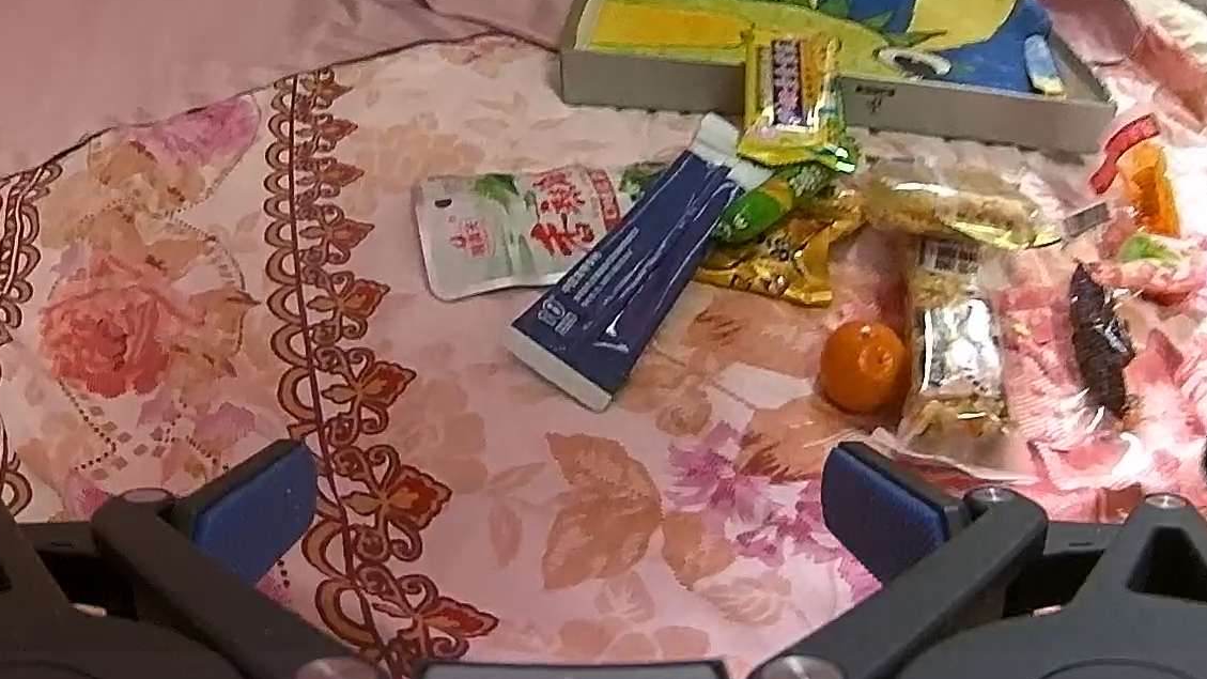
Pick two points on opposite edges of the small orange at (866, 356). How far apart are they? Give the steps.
Actual size ≈ 3.6 cm
Edges: (857, 418), (873, 320)
Size in the image = sqrt((873 - 857)^2 + (418 - 320)^2) = 99 px
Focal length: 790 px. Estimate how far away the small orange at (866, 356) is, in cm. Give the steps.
Depth = focal length * actual size / size in the image = 790 * 3.6 / 99 = 28.7 cm
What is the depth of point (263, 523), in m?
0.108
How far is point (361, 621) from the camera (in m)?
0.203
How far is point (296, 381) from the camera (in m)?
0.277
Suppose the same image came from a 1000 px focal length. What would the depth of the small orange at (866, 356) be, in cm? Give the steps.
Depth = focal length * actual size / size in the image = 1000 * 3.6 / 99 = 36.4 cm
